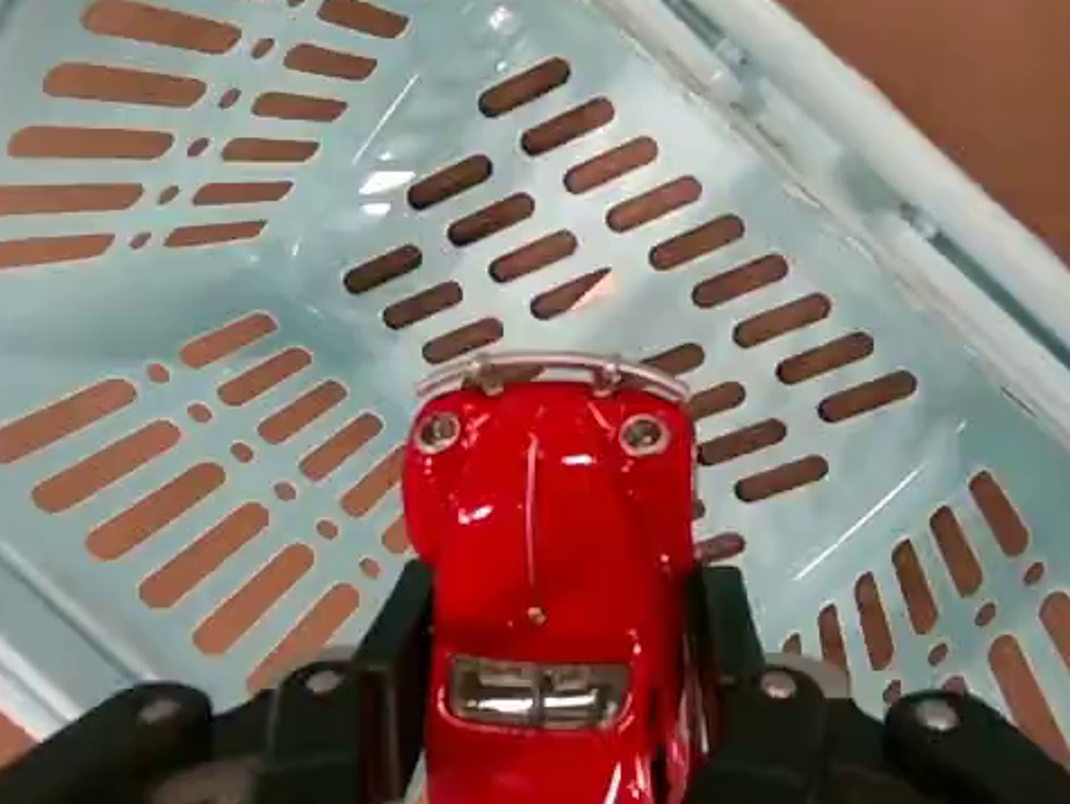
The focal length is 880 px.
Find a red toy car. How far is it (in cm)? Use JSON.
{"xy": [547, 461], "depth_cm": 12.9}
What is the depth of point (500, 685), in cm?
12.1
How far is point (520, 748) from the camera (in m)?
0.119
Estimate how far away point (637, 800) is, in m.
0.121
